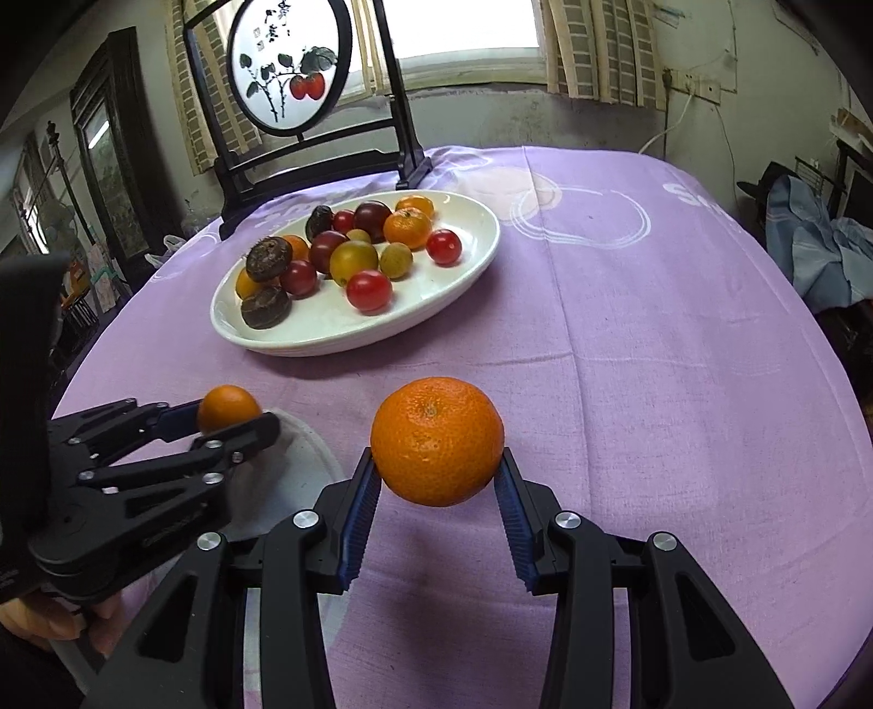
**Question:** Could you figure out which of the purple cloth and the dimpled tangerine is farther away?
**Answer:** The purple cloth.

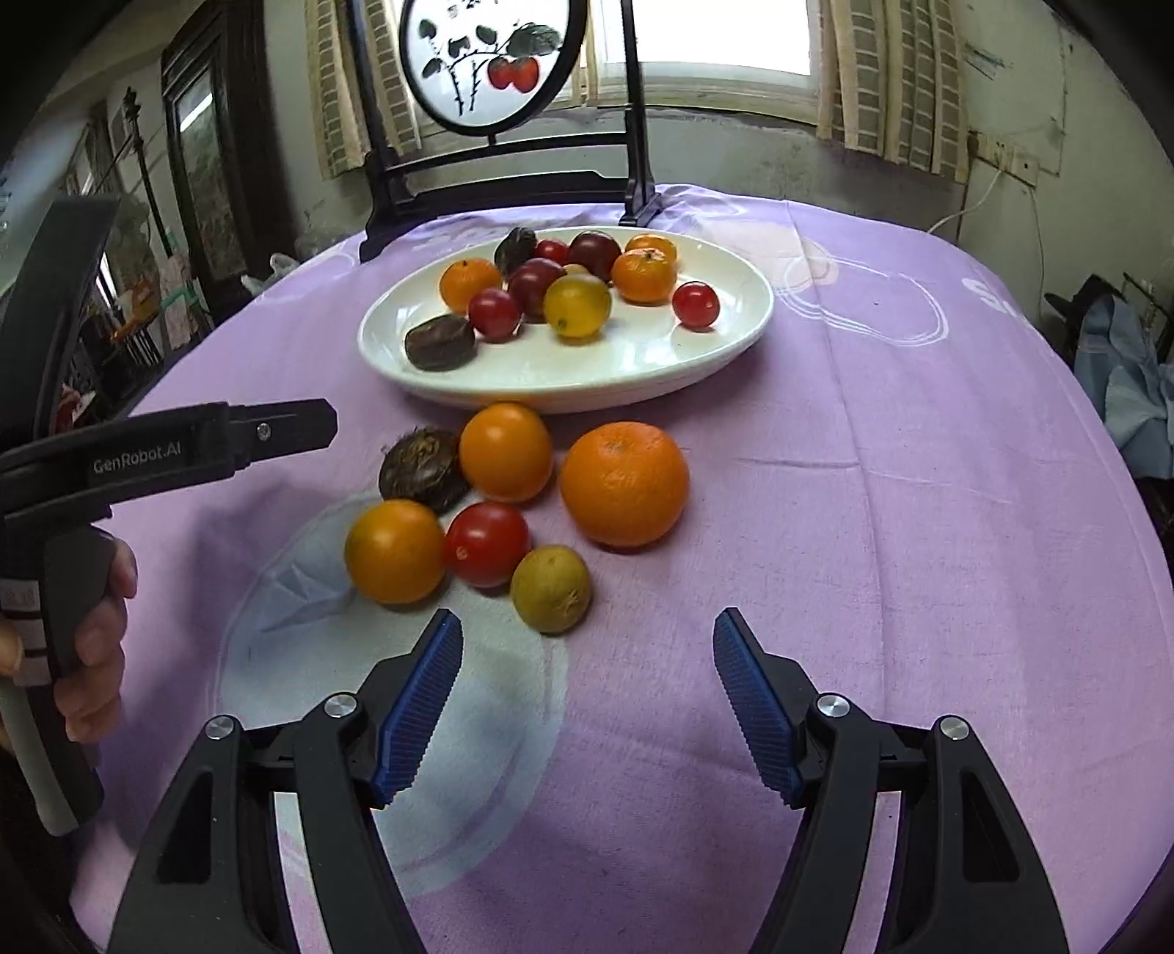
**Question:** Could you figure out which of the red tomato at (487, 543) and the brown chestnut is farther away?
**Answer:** The brown chestnut.

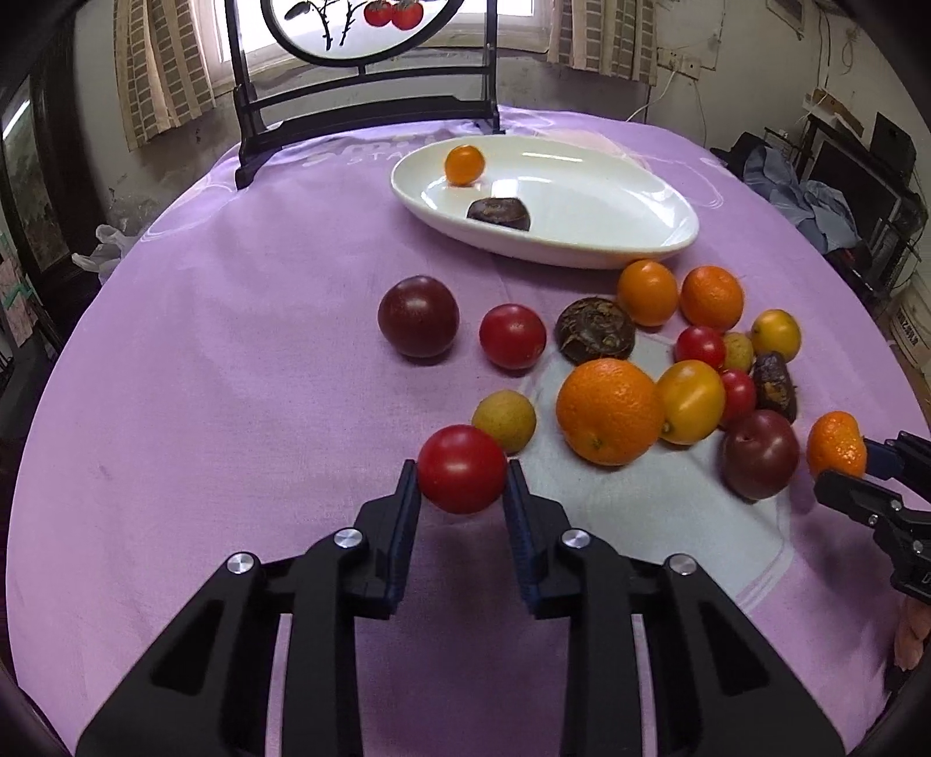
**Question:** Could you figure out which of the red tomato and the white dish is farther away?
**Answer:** The white dish.

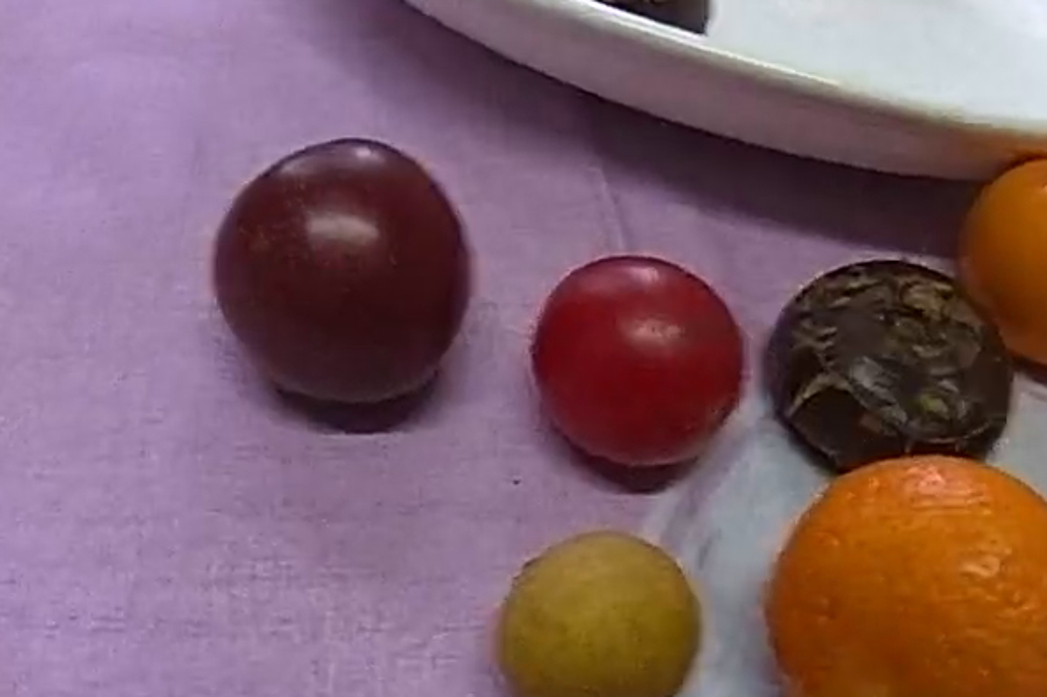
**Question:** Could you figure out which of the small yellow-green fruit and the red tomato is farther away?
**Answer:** The red tomato.

